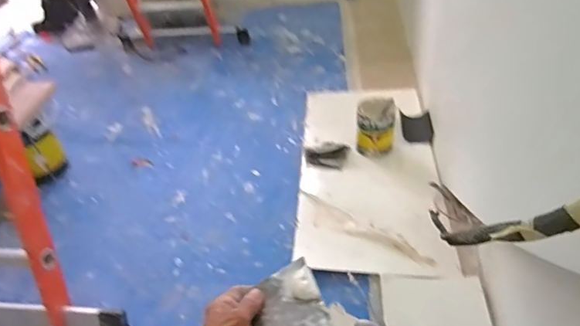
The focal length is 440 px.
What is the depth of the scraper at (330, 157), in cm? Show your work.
Edges: (303, 152), (347, 157)
True size ≈ 12.9 cm
Size in pixels = √((347 − 303)² + (157 − 152)²) = 44 px
Depth = focal length × true size ÷ size in pixels = 440 × 12.9 ÷ 44 = 129.0 cm
